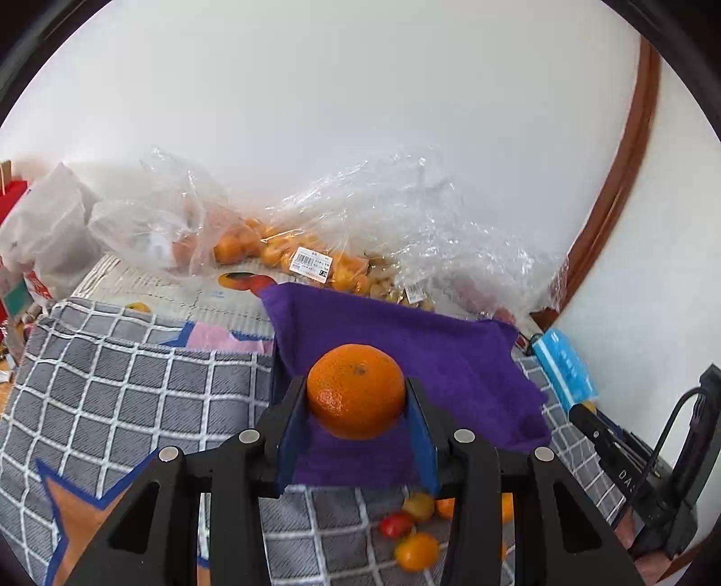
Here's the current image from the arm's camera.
Q1. In terms of distance from the camera, does the spot at [206, 97] exceed the spot at [421, 87]? (yes/no)
A1. No

Q2. Where along the depth axis is the spot at [559, 314], counting from the camera in centimetres? Leave out the unit.
A2. 61.2

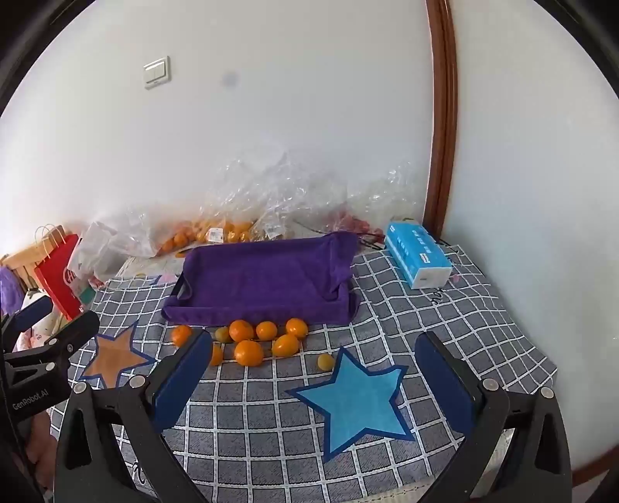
Q3. Where along the depth axis is the spot at [272, 207], counting from the camera in centimetres? Leave out the unit.
A3. 56.1

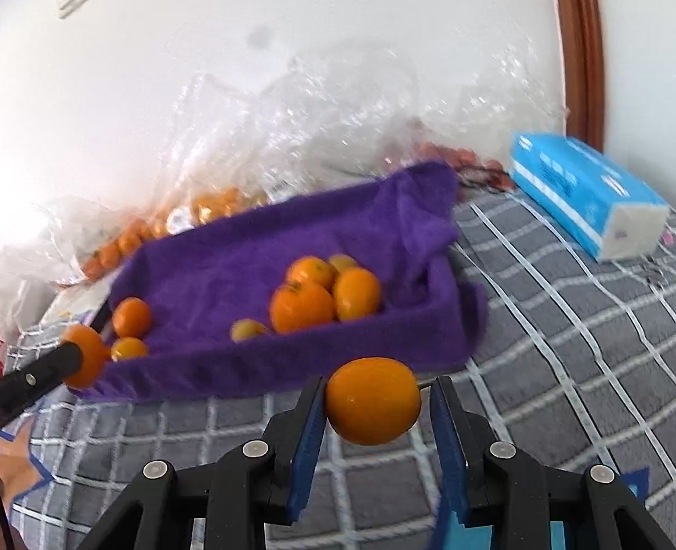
Q4. Where along the depth axis is the spot at [116, 393], counting from the camera in centimetres? Leave out the unit.
A4. 21.7

